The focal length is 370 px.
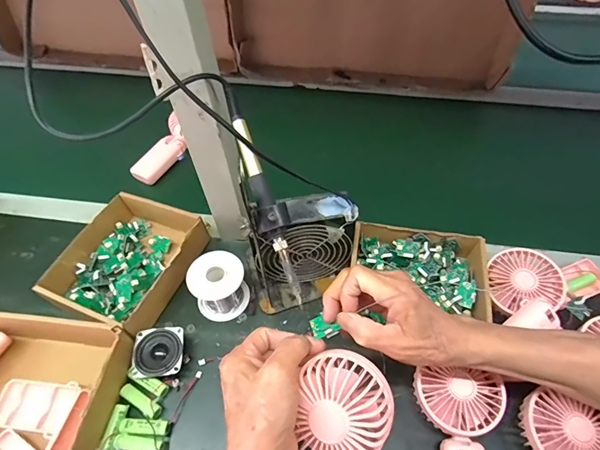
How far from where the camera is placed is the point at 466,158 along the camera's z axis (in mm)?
806

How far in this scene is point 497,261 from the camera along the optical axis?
0.449 m

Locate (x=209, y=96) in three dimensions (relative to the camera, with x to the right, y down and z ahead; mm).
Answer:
(-85, -121, 358)

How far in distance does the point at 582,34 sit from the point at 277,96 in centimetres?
77.0

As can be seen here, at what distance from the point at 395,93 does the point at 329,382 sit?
1.982 feet

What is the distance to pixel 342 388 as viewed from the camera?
0.296 metres

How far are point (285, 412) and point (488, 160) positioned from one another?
0.729 meters

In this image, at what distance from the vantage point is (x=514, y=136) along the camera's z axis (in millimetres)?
739

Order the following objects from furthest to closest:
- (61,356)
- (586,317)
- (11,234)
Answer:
(11,234) > (61,356) > (586,317)

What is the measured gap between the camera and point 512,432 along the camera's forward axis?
38.0cm

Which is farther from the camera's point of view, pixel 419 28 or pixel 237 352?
pixel 419 28

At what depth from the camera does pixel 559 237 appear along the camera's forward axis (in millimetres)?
769

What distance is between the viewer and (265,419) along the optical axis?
0.260 meters

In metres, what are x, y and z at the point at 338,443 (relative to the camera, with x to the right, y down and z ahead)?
(0.031, 0.171, 0.289)

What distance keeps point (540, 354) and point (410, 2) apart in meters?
0.677

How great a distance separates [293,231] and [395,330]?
15.8 cm

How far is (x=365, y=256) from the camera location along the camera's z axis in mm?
485

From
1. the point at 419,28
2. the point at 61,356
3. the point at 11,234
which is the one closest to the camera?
the point at 61,356

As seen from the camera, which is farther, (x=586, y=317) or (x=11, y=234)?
(x=11, y=234)

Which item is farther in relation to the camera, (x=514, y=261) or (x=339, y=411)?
(x=514, y=261)

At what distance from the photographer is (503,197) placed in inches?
32.26

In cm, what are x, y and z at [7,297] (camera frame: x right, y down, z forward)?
(-37.2, 9.3, 49.7)

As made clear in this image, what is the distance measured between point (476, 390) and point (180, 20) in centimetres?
43.4
